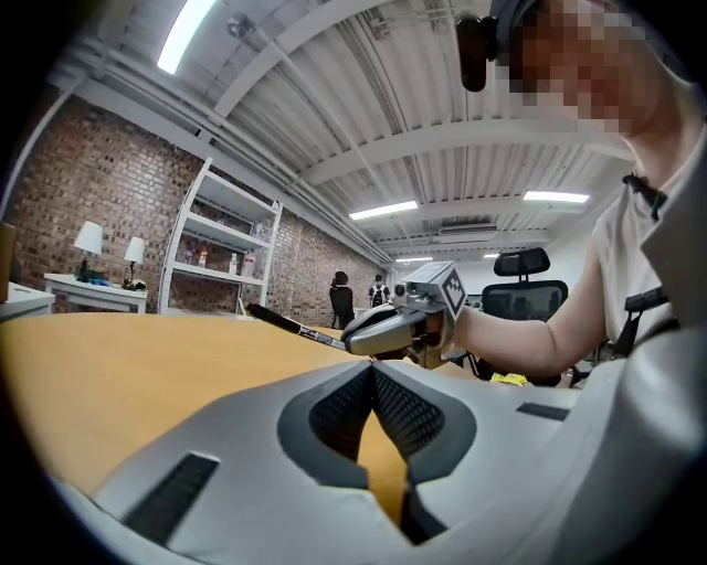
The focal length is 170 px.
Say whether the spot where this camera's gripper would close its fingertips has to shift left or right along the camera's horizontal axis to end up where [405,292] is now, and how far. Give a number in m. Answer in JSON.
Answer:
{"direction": "right", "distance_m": 0.054}

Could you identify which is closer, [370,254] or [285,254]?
[285,254]

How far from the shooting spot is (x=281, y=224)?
243.5 centimetres

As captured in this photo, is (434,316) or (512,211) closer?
(434,316)

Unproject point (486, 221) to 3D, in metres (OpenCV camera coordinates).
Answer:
(2.970, -1.367, 3.441)

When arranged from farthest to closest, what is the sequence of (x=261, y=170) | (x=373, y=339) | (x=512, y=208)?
(x=512, y=208), (x=261, y=170), (x=373, y=339)

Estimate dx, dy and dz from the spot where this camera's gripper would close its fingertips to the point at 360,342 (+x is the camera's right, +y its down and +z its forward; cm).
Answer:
(-1.2, 1.8, 6.4)

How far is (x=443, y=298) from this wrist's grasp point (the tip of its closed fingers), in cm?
13.2

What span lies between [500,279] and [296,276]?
16.634 ft

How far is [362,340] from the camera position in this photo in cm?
17.4

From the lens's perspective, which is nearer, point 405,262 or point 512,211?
point 512,211

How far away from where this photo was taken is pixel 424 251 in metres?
4.668

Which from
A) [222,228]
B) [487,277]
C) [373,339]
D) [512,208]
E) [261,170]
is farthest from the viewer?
[487,277]

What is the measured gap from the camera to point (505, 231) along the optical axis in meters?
3.690

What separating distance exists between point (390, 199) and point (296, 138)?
183.2cm

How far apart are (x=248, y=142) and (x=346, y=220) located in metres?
2.081

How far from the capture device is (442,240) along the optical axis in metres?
3.991

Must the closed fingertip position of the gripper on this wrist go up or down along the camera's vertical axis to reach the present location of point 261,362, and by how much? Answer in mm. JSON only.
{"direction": "down", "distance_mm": 99}

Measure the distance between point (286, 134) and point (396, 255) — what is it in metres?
4.107

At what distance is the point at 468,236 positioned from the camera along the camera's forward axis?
365.1 centimetres

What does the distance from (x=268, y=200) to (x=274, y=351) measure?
2.632 m

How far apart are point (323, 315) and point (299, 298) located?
2.285 ft

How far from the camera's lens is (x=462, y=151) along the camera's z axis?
179.3 cm

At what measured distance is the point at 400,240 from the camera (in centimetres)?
461.8

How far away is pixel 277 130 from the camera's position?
1.586 meters

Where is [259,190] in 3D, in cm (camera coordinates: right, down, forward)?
(-152.9, -125.7, 201.4)

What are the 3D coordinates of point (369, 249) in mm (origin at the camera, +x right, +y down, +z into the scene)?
(134, -782, 4742)
